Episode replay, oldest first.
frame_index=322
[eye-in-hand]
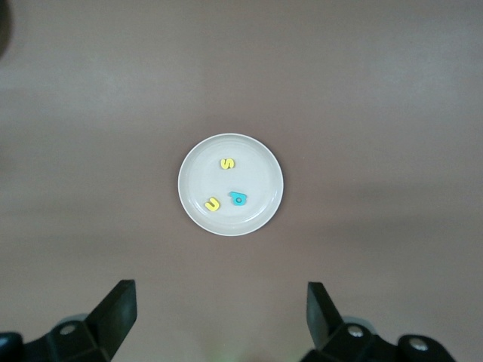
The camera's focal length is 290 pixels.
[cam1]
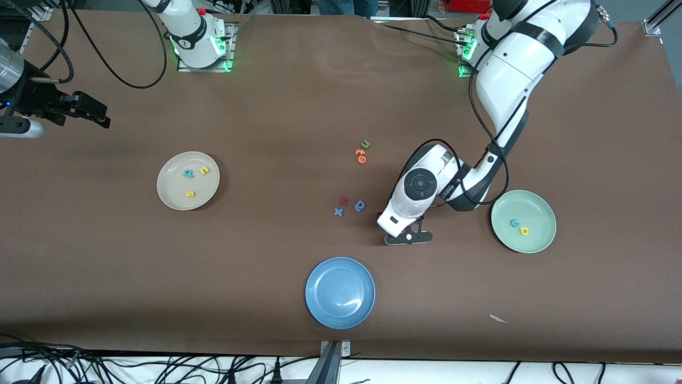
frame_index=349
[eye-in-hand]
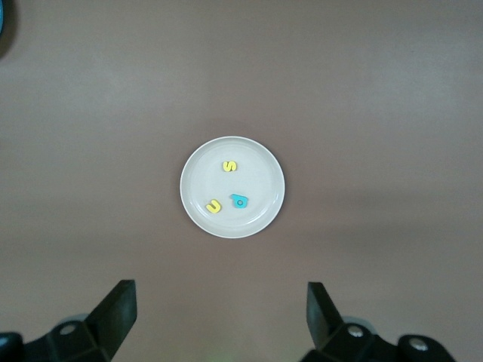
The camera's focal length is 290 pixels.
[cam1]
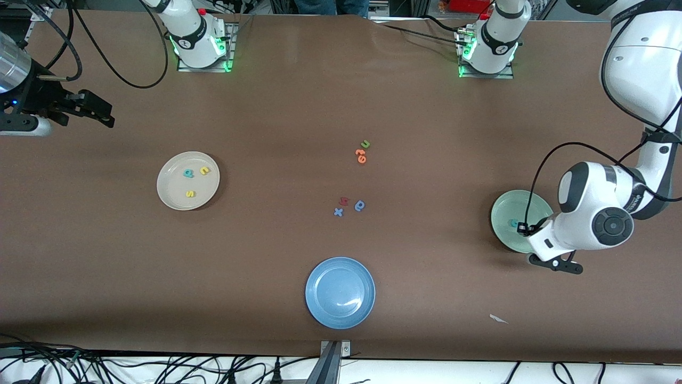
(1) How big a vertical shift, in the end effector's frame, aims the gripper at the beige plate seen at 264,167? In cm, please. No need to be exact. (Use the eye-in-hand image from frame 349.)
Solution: 4 centimeters up
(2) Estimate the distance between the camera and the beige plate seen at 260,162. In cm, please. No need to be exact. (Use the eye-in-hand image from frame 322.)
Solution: about 55 centimeters
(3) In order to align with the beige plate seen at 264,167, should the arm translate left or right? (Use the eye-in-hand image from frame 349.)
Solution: right
